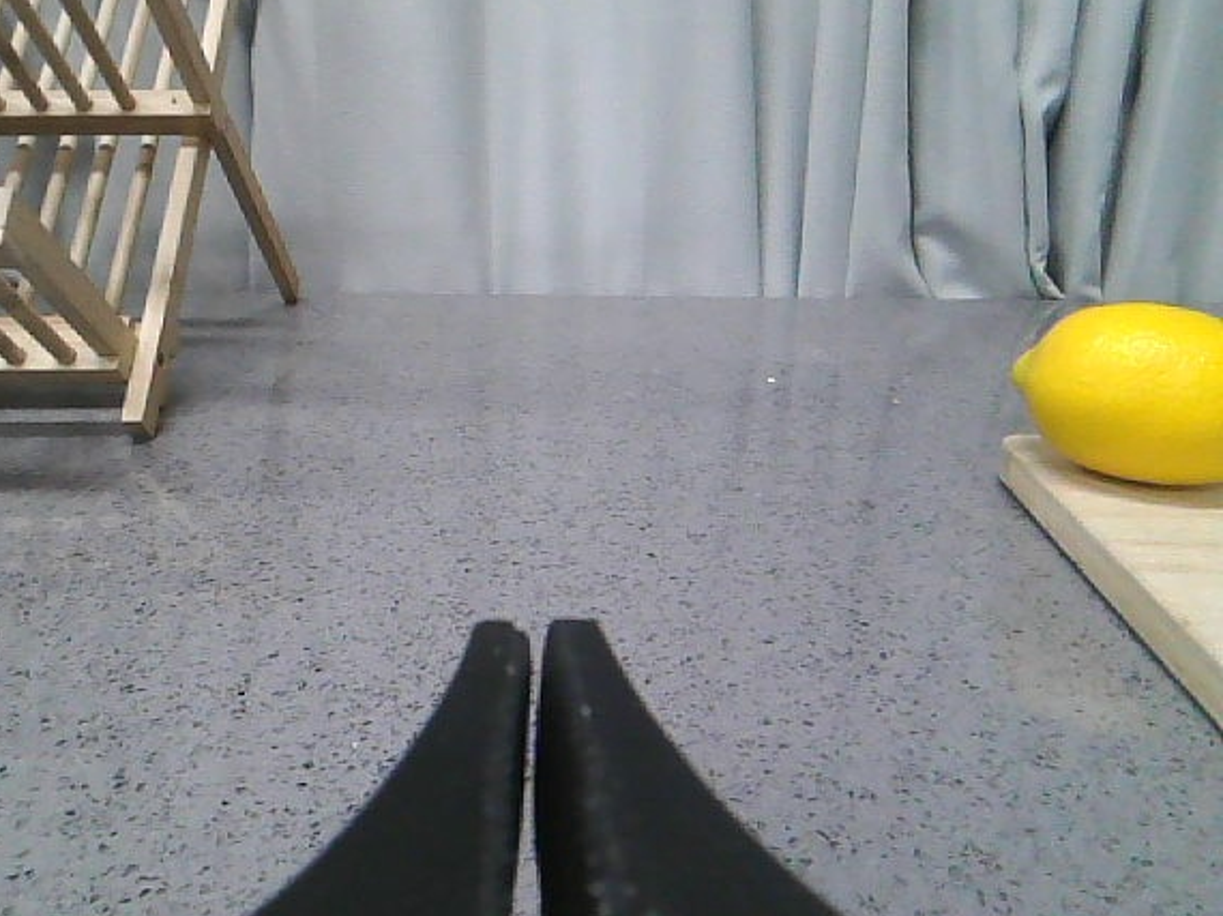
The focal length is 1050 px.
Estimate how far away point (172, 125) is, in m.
0.549
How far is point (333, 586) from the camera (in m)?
0.350
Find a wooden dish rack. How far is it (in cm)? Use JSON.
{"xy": [95, 41], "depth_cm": 50.3}
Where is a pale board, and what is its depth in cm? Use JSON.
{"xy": [1144, 543], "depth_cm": 33.5}
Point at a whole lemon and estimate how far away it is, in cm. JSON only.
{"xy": [1121, 385], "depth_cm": 36.0}
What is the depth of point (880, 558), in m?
0.367
